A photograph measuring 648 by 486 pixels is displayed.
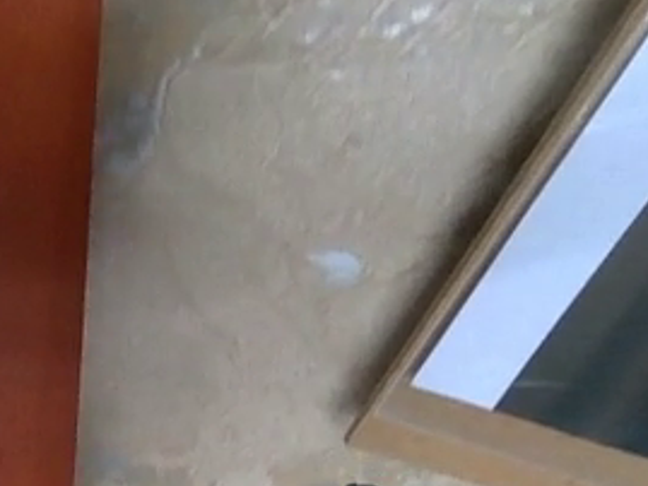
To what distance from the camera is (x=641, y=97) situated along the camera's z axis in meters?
0.168

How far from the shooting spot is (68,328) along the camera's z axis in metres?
0.158

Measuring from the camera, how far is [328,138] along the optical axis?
16.8cm

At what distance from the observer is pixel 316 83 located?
0.163 metres

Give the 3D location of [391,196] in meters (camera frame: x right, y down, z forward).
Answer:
(0.010, -0.007, 0.176)

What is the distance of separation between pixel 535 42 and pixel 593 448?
7.8 centimetres

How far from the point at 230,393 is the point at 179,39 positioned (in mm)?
69

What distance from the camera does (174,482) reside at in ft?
0.659

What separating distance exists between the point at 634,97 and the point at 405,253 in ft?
0.137

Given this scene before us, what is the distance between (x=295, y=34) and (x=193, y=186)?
28mm

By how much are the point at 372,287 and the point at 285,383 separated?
2.5 cm

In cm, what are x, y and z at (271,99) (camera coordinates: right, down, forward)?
(-0.9, -2.2, 16.2)

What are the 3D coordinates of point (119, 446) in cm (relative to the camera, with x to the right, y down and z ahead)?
(-3.9, 3.9, 19.3)

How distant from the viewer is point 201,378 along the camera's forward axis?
18.8 centimetres

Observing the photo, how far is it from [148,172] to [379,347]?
5.6 cm

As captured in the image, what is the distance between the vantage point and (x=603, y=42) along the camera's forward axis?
0.170 metres

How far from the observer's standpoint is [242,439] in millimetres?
198

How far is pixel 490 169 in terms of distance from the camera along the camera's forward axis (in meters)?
0.178
